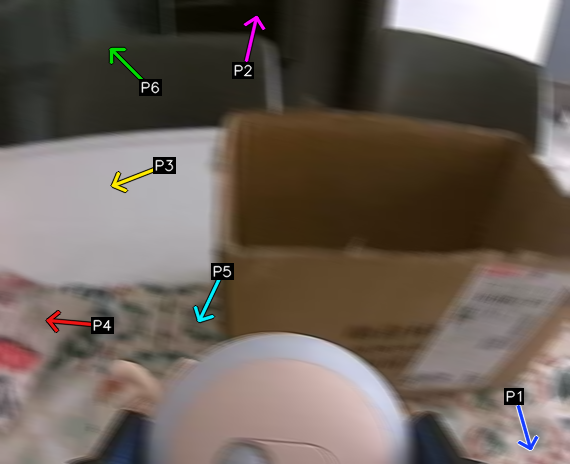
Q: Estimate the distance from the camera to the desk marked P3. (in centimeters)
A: 50.7 cm
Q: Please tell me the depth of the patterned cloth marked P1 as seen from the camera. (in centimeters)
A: 27.3 cm
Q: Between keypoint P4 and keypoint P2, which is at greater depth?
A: keypoint P2
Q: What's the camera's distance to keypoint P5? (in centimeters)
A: 35.9 cm
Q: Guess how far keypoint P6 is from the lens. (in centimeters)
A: 61.4 cm
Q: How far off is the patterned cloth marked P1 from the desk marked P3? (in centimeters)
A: 52.0 cm
